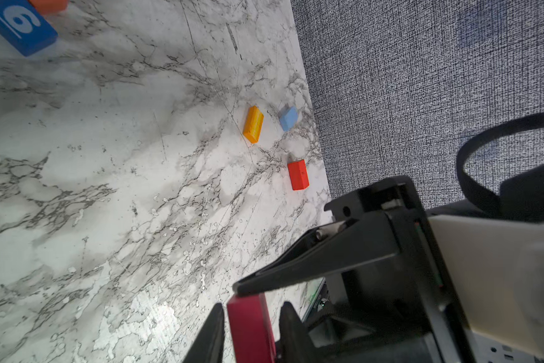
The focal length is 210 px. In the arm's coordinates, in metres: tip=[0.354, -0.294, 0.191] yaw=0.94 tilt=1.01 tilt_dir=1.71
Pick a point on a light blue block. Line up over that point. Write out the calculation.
Light blue block: at (288, 121)
Going straight down, the gripper lands at: (250, 315)
Offset right in the picture: about 0.311 m
Offset up in the picture: about 0.261 m
Picture right, in the arm's axes = (cos(yaw), sin(yaw)) = (cos(0.94), sin(0.94)) = (0.590, 0.808)
Picture up, in the arm's axes = (-sin(yaw), cos(yaw)) = (-0.808, 0.590)
Move = offset right * picture right + offset up * picture up = 0.311 * (0.590, 0.808) + 0.261 * (-0.808, 0.590) = (-0.027, 0.405) m
New position = tip + move = (0.354, -0.294) + (-0.027, 0.405) = (0.327, 0.111) m
Distance to move = sqrt((-0.027)^2 + 0.405^2) = 0.406 m
Lined up already (within 0.02 m)? 0.406 >= 0.02, so no
